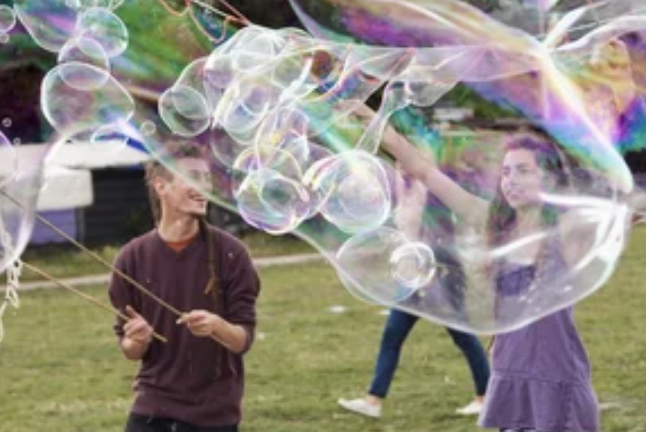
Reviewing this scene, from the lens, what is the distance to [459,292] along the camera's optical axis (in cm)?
524

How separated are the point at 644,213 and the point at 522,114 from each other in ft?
1.69

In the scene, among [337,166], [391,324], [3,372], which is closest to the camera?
[337,166]

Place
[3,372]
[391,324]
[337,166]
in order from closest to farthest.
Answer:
[337,166], [391,324], [3,372]

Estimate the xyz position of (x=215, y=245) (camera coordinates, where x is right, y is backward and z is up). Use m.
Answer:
(-0.35, -5.75, -0.09)

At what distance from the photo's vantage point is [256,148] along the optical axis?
539cm

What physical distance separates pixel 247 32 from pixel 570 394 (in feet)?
5.02

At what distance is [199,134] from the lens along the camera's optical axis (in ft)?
17.7

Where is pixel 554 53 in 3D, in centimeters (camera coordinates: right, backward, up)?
(69, -526, 48)

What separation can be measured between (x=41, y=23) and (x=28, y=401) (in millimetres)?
7522

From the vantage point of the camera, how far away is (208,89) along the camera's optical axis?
17.7 feet

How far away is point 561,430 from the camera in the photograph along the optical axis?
5.59 metres

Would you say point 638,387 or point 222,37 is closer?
point 222,37

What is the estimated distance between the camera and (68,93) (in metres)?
5.42

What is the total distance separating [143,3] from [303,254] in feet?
82.5

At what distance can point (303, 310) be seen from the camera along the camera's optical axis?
61.8ft

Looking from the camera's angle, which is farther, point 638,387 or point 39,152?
point 638,387

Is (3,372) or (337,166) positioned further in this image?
(3,372)

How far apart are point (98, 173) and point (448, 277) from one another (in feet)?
114

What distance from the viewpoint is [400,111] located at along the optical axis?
5.35 m

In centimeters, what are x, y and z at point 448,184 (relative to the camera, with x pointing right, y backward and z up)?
(38, -535, 10)

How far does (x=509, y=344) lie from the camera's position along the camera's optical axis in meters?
5.80

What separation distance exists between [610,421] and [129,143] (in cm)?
533
